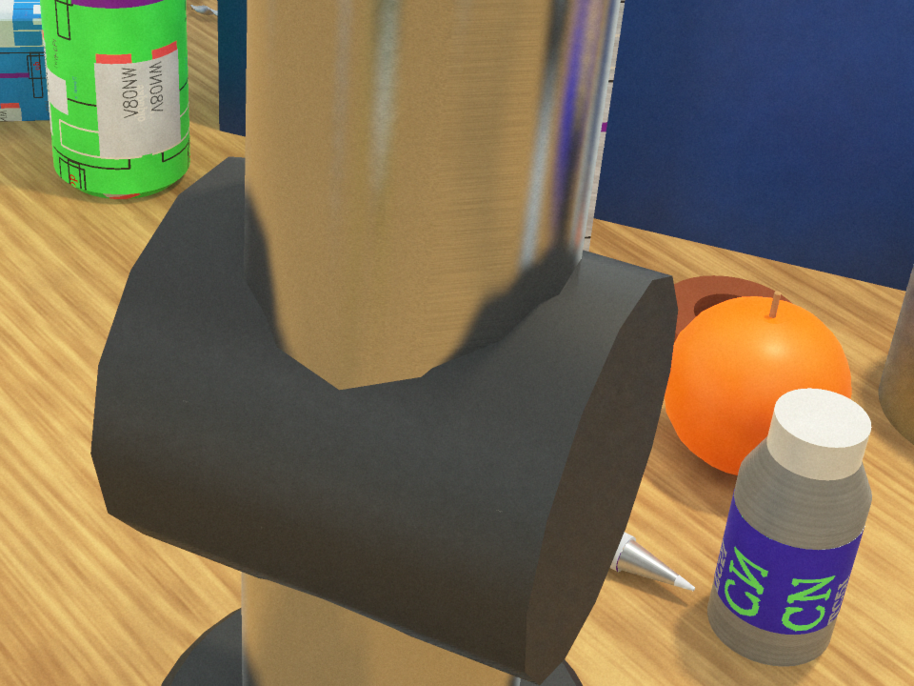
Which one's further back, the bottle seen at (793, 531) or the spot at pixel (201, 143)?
The spot at pixel (201, 143).

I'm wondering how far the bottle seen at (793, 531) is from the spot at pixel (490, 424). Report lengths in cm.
Approximately 19.8 centimetres.

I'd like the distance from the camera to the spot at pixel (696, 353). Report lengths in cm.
Approximately 56.8 centimetres.

